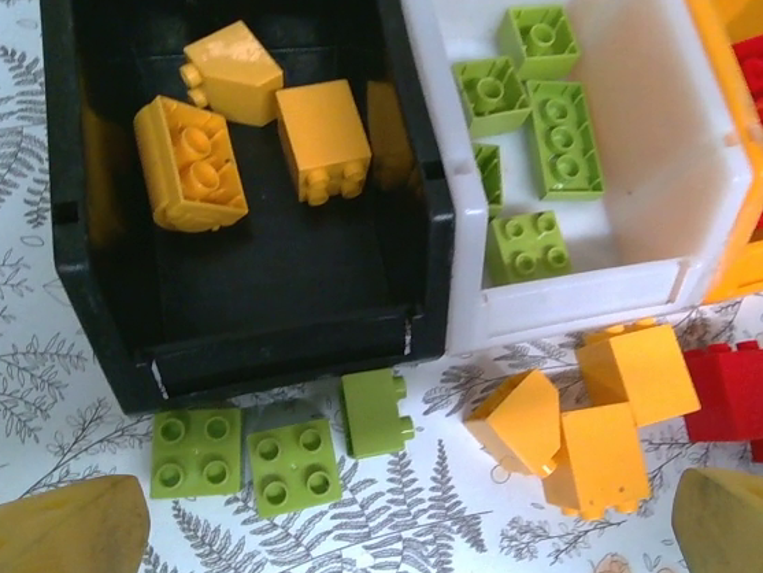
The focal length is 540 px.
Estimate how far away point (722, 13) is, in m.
0.310
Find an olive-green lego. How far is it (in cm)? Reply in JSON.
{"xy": [378, 431], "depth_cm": 19.9}
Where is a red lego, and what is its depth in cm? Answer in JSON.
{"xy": [741, 388], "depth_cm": 23.0}
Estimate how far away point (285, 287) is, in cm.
23.5
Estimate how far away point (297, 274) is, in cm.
23.8
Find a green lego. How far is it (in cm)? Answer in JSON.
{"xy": [293, 465], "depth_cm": 20.1}
